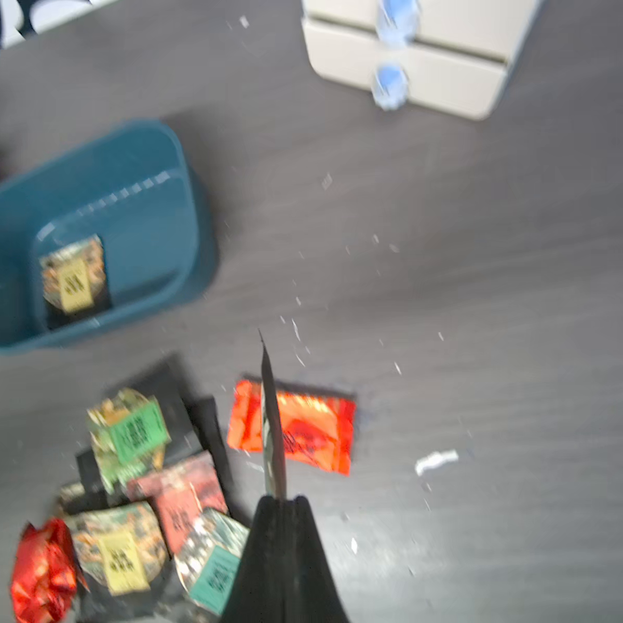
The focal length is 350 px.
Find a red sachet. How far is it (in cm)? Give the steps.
Pixel: (43, 580)
Edge pixels: (13, 570), (75, 570)
Span in pixels = 75 − 13 = 62 px
Real span ≈ 5.2 cm
Distance = focal length × real span / span in pixels = 350 × 5.2 / 62 = 29.4 cm
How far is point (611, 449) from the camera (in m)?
0.246
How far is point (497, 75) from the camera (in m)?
0.266
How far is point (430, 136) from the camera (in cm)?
31.2
